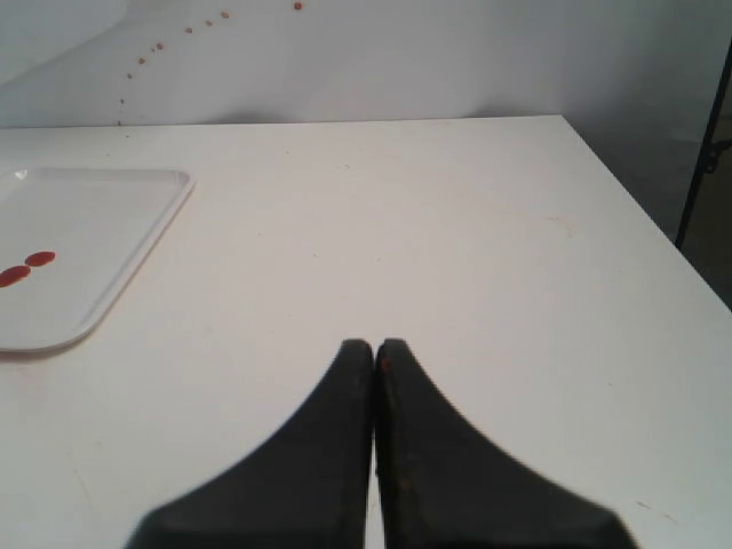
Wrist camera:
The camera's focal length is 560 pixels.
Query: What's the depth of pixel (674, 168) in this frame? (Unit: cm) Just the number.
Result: 72.4
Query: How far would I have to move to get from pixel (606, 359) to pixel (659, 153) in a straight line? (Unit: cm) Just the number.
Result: 45.9
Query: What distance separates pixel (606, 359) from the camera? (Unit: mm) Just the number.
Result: 364
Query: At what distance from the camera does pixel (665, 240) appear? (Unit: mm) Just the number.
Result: 477
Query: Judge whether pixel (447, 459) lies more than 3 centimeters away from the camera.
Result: yes
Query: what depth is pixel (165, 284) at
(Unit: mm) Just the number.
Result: 438
